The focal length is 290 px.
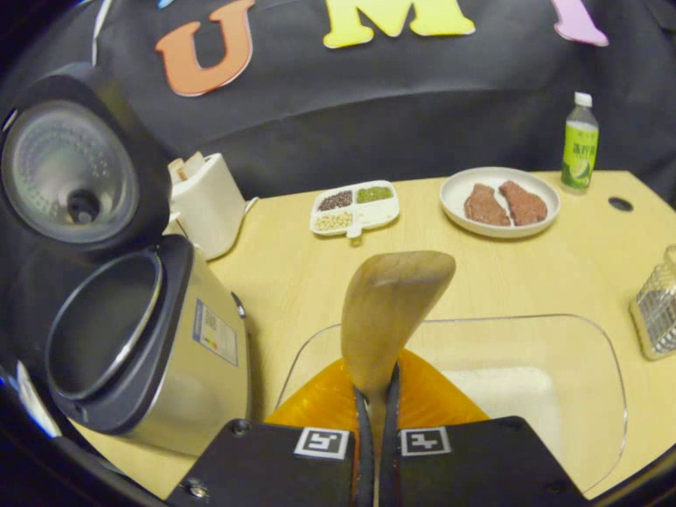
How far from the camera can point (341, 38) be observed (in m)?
0.455

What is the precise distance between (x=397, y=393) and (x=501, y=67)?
712 mm

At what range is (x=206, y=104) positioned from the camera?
57.2cm

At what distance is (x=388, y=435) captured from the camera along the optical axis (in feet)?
0.235

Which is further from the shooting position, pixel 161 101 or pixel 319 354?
pixel 161 101

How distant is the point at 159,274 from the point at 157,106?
27.61 inches

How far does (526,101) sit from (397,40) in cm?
34.5

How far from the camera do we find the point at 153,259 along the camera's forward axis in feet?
0.680

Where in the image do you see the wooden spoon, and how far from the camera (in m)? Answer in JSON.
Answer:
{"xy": [388, 315], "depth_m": 0.087}

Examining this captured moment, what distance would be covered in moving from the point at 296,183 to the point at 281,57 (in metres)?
0.386

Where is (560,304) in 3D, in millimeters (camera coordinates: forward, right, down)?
(243, 253, 72)

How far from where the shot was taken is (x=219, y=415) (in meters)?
0.161

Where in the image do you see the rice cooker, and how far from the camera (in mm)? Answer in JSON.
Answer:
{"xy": [148, 350], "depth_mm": 142}

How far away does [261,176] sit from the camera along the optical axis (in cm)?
73.1

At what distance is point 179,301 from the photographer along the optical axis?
0.178m

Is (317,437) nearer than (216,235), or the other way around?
(317,437)

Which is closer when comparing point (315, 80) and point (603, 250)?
point (603, 250)

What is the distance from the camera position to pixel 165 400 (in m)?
0.127

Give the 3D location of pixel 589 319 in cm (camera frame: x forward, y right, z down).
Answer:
(21.0, 27.8, 9.0)
